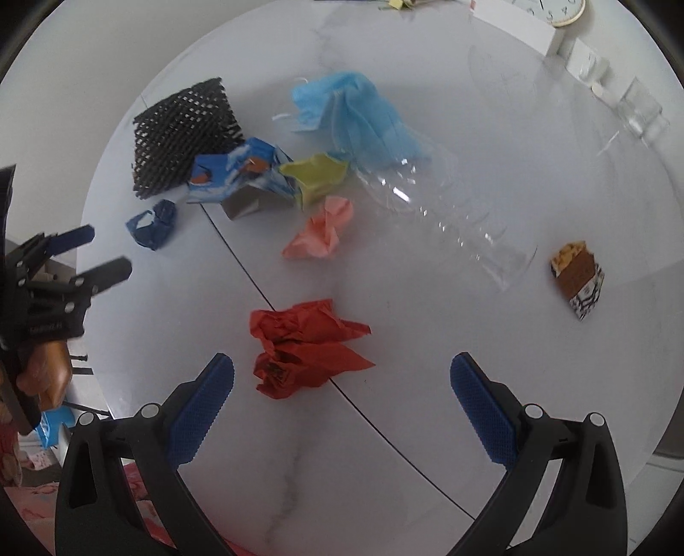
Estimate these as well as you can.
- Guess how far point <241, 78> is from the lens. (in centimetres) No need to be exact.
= 27
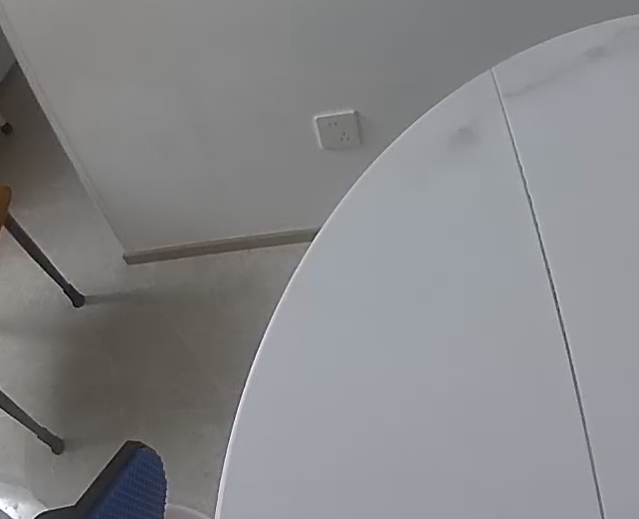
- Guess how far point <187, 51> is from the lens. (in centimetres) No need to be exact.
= 113
